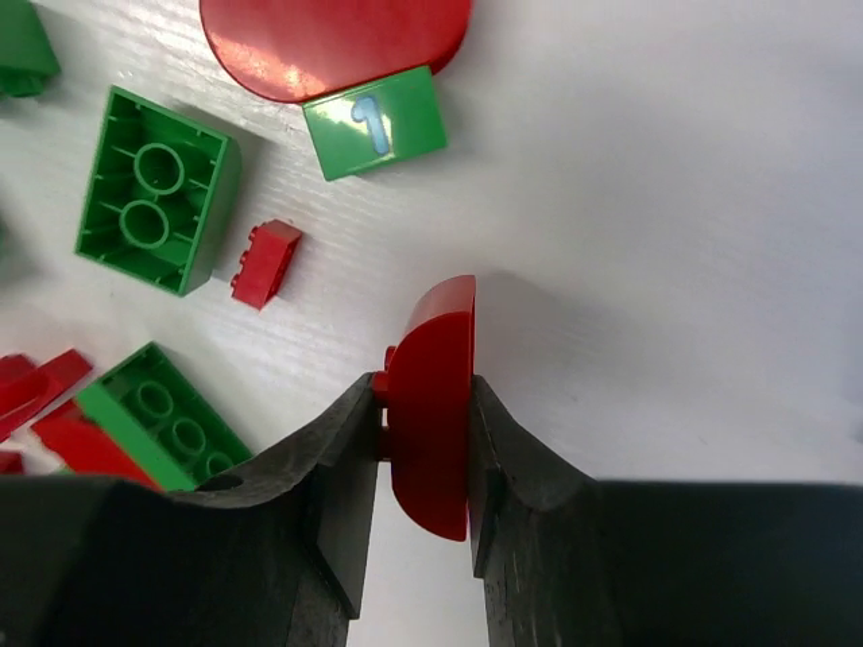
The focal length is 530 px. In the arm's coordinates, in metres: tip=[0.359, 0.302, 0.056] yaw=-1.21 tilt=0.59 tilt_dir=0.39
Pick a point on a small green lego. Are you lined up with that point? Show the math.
Small green lego: pixel (382, 121)
Going straight down, the gripper lands at: (422, 387)
Offset right in the image ≈ -0.009 m
Offset up in the image ≈ 0.071 m
Image right, in the arm's axes = (cos(yaw), sin(yaw)) = (cos(-1.21), sin(-1.21)) = (0.353, -0.936)
Image up, in the arm's axes = (-sin(yaw), cos(yaw)) = (0.936, 0.353)
Move = offset right × image right + offset up × image up = -0.009 × (0.353, -0.936) + 0.071 × (0.936, 0.353) = (0.063, 0.033) m
Goal = tip + move = (0.359, 0.302) + (0.063, 0.033) = (0.422, 0.335) m
Length of the move = √(0.063² + 0.033²) = 0.071 m
Lined up (within 0.02 m)? 0.071 ≥ 0.02, so no
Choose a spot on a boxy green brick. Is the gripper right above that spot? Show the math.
Boxy green brick: pixel (144, 405)
Going straight down, the gripper lands at: (422, 387)
Offset right in the image ≈ -0.086 m
Offset up in the image ≈ -0.010 m
Image right, in the arm's axes = (cos(yaw), sin(yaw)) = (cos(-1.21), sin(-1.21)) = (0.353, -0.936)
Image up, in the arm's axes = (-sin(yaw), cos(yaw)) = (0.936, 0.353)
Move = offset right × image right + offset up × image up = -0.086 × (0.353, -0.936) + (-0.010) × (0.936, 0.353) = (-0.040, 0.077) m
Goal = tip + move = (0.359, 0.302) + (-0.040, 0.077) = (0.319, 0.379) m
Length of the move = √((-0.040)² + 0.077²) = 0.087 m
Lined up (within 0.02 m)? 0.087 ≥ 0.02, so no
